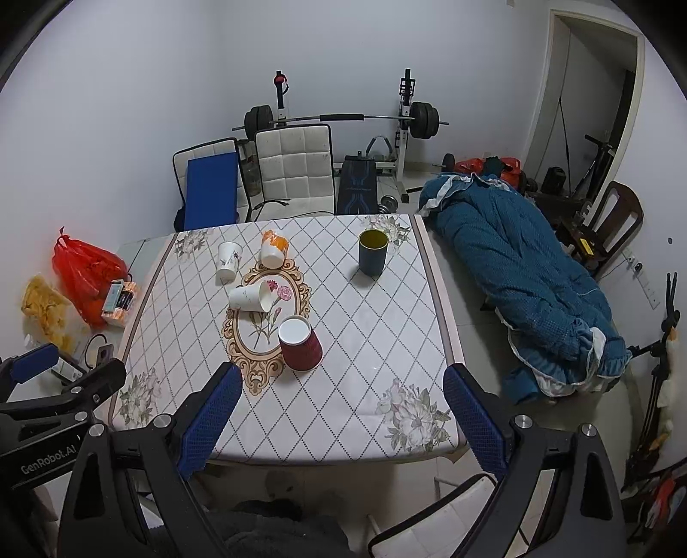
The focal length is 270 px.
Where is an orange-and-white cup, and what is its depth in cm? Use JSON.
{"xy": [272, 249], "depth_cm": 67.1}
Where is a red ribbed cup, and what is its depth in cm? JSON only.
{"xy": [300, 343], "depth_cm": 46.7}
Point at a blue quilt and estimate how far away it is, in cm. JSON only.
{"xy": [524, 283], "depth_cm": 105.6}
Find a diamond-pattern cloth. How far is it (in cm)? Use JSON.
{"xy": [365, 343], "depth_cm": 58.1}
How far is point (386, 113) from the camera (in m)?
1.946
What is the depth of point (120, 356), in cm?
54.7
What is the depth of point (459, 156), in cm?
229.3
